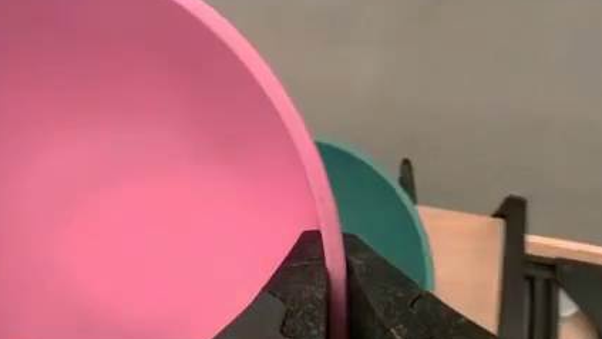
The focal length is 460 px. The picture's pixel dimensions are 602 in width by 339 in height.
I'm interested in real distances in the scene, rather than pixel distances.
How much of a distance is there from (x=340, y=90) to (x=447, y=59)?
381mm

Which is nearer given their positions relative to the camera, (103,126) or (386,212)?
(103,126)

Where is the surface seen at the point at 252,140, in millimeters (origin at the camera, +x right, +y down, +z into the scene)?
(-13, -8, 122)

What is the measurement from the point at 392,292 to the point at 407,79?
158.9 cm

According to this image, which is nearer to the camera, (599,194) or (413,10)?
(599,194)

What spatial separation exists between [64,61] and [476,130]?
1.47 meters

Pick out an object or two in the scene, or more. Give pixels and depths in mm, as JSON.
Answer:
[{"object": "green bowl", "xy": [375, 222], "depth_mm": 228}]

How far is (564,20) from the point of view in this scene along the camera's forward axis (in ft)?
5.21

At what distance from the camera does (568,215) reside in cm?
131.1

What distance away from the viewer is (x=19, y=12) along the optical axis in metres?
0.11

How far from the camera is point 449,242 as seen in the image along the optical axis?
0.983ft

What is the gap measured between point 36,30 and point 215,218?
71mm

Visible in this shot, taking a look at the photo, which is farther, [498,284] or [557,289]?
[557,289]

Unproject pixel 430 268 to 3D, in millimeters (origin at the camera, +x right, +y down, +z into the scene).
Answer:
(55, 42, 196)

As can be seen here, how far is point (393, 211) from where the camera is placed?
0.22 meters

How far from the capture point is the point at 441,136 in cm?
147.5

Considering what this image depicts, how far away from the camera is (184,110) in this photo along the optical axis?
129mm

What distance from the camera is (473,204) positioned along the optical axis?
1377 millimetres
